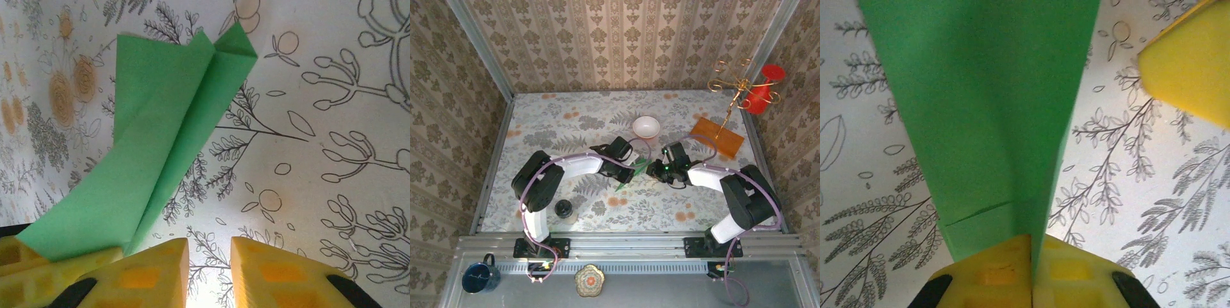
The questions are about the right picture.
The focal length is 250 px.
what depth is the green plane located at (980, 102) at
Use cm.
approximately 9.7 cm

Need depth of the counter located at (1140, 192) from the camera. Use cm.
approximately 12.1 cm

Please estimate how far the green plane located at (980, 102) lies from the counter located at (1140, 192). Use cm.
approximately 8.6 cm

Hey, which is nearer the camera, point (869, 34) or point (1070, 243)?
point (869, 34)

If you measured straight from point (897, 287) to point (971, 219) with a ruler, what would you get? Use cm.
approximately 3.7 cm

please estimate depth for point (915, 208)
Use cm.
approximately 9.4 cm

